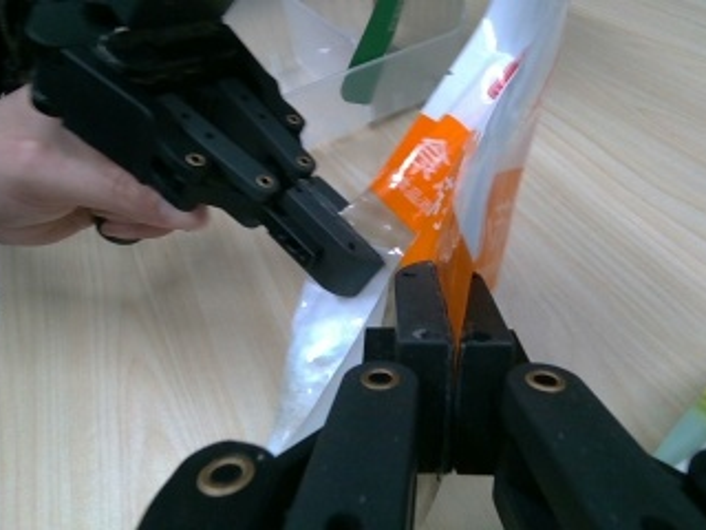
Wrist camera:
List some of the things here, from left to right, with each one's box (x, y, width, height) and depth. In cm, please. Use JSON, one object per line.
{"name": "clear plastic container", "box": [227, 0, 243, 148], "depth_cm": 39.8}
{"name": "green plastic strip", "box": [342, 0, 62, 104], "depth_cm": 31.6}

